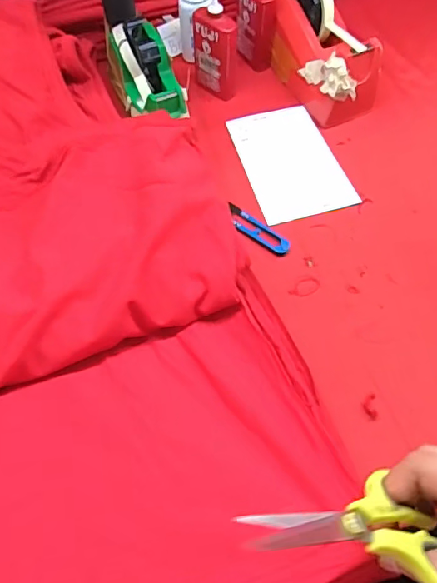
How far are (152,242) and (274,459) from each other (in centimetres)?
20.7

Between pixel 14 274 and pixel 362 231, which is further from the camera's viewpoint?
pixel 362 231

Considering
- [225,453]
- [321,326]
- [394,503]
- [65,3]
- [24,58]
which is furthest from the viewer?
[65,3]

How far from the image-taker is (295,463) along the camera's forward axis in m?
0.374

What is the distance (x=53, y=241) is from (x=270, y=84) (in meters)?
0.377

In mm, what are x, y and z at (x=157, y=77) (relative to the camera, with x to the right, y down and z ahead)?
(-75, -263, 617)

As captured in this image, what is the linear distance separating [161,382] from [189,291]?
0.268ft

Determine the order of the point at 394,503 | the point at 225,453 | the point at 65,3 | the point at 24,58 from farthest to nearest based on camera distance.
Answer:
the point at 65,3, the point at 24,58, the point at 225,453, the point at 394,503

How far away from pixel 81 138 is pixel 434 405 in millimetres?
427

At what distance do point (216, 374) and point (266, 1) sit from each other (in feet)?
1.499

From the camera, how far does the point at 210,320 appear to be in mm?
462

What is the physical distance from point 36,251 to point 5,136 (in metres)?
0.165

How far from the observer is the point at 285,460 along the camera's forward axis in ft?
1.235

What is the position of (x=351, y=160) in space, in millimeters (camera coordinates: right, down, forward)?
(159, -157, 606)

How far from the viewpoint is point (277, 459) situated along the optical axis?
378mm

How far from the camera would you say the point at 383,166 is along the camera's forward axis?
60.2cm

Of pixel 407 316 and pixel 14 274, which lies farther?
pixel 407 316

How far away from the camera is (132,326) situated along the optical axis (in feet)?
1.447

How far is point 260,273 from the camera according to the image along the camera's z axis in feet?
1.733

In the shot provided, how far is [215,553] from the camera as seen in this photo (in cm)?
34.2

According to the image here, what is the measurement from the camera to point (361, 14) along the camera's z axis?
0.718 metres

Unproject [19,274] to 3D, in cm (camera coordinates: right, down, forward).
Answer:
(-17.3, -1.5, 43.6)

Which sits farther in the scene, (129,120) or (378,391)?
(129,120)
